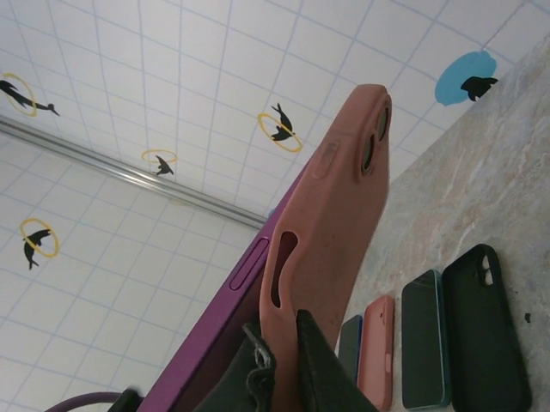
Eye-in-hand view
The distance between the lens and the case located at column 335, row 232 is 109 mm.
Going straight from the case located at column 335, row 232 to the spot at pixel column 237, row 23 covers 477 mm.
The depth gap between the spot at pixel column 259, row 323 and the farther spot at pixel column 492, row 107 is 339 mm.
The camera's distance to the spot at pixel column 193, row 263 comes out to 834 mm.
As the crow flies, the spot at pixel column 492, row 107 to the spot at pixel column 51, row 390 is 888 mm.
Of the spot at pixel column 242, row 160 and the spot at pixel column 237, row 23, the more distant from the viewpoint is the spot at pixel column 242, row 160.
